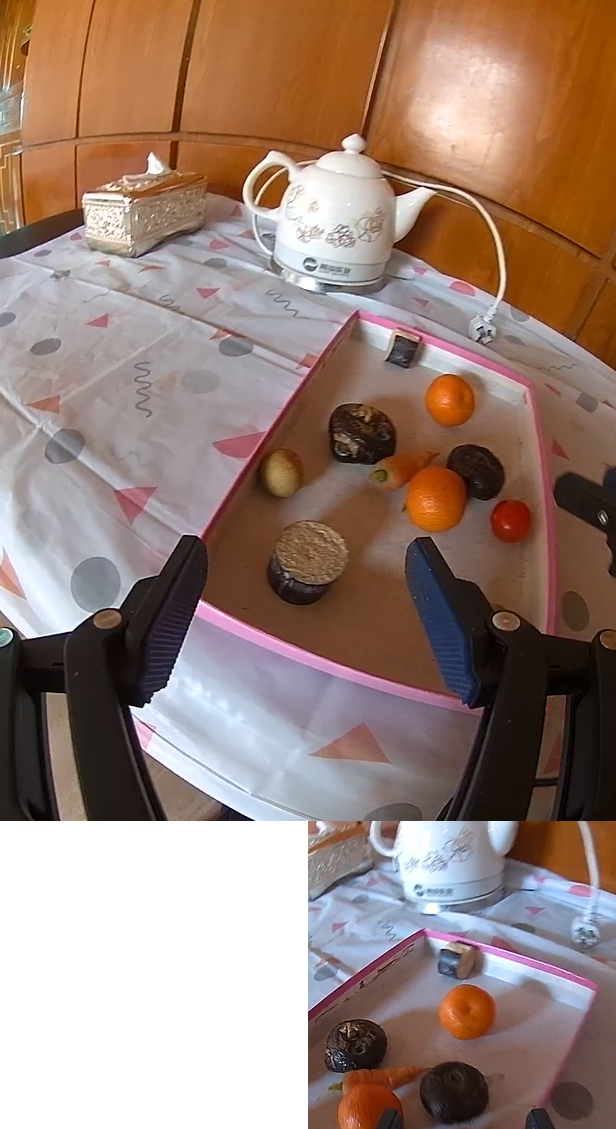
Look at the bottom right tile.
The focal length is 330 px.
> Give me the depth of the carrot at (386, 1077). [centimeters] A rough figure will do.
20 centimeters
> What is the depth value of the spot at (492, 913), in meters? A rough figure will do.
0.42 meters
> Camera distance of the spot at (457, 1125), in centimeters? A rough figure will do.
19 centimeters
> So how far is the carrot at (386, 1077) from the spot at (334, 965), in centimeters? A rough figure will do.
19 centimeters
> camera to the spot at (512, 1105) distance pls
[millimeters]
198 millimeters
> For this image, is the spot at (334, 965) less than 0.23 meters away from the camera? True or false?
false
